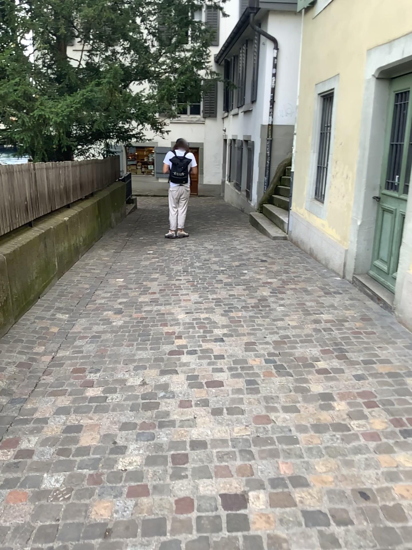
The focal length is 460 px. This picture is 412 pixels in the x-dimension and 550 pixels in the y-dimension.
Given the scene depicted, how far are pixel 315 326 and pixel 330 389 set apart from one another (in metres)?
1.05

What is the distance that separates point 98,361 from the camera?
128 inches

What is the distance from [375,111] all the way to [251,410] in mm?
3383

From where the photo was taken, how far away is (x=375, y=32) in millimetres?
4293

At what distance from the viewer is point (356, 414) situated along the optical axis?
96.9 inches

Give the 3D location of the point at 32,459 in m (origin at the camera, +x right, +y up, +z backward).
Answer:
(-0.82, -0.91, -2.17)

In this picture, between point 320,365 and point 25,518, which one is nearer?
point 25,518

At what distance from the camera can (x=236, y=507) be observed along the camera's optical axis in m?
1.83

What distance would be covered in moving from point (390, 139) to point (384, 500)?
3565mm

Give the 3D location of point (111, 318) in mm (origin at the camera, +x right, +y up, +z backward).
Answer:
(-849, -444, -4133)

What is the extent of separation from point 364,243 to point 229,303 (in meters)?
1.60

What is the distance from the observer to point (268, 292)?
472 cm

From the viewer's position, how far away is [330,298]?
443 cm

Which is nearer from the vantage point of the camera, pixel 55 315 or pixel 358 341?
pixel 358 341

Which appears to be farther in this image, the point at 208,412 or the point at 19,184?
the point at 19,184

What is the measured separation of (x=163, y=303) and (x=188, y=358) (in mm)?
1382

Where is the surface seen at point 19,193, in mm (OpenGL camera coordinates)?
(-1803, 732, -4418)

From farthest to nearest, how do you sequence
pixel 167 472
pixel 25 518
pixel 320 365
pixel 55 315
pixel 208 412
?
1. pixel 55 315
2. pixel 320 365
3. pixel 208 412
4. pixel 167 472
5. pixel 25 518

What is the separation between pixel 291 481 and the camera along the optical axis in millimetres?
1968

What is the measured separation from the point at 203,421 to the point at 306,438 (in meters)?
0.54

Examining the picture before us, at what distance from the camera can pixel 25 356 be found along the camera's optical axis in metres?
3.32

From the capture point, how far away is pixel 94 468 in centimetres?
209

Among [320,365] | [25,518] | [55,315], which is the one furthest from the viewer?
[55,315]
